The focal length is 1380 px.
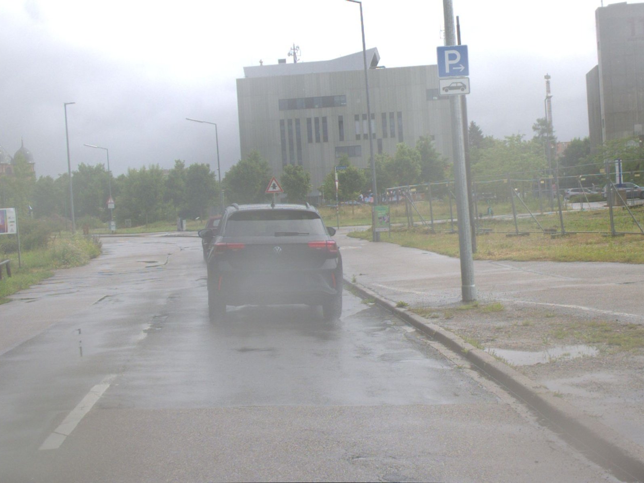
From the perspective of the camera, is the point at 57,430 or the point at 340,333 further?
the point at 340,333

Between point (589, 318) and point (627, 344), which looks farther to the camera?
point (589, 318)

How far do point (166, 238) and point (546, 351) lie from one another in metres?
6.00

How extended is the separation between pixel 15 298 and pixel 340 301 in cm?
1430

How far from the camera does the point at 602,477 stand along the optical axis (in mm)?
7583

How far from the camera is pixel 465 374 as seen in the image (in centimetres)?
1175

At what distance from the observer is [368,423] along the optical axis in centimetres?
935

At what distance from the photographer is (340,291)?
1726cm

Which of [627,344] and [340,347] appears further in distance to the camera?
[340,347]

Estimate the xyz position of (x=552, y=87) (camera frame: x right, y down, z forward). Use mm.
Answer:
(3032, -2008, 18178)

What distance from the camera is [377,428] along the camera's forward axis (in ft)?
30.4

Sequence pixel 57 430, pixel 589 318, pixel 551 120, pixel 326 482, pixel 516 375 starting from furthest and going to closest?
1. pixel 551 120
2. pixel 589 318
3. pixel 516 375
4. pixel 57 430
5. pixel 326 482

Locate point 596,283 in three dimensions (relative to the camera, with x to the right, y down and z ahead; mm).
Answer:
(3839, 586, 19280)

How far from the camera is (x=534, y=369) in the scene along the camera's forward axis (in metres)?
11.3

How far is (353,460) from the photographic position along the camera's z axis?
8135mm

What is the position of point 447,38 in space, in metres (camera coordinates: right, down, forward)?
(1.67, -2.69, 18.32)

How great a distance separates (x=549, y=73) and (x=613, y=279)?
3.46 metres

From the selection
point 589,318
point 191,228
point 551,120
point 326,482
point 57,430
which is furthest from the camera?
point 551,120

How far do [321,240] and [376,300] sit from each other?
3980mm

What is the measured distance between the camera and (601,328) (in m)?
14.0

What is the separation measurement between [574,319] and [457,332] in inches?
53.0

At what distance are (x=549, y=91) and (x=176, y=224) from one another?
207 inches

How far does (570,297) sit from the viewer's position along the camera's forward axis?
18.0 m
